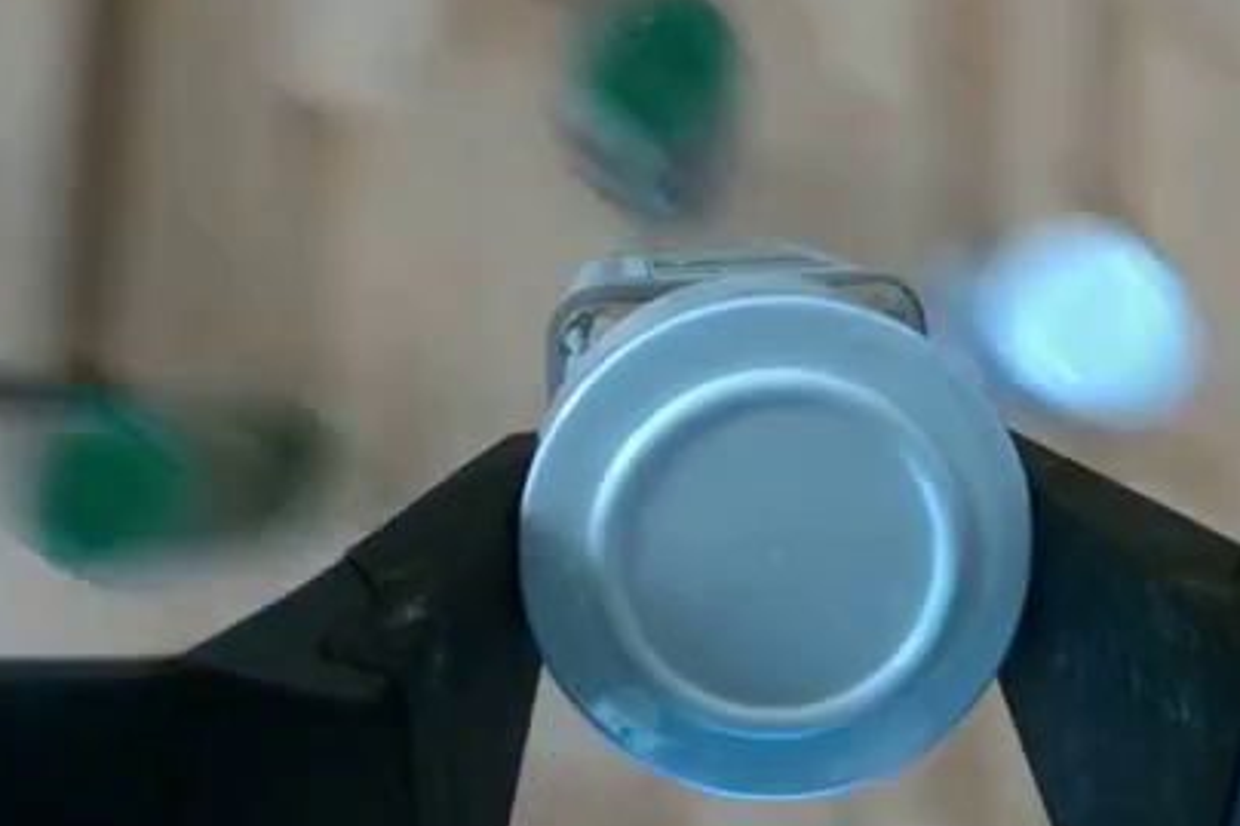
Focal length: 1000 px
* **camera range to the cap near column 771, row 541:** 86 mm.
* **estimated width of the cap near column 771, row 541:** 44 mm.
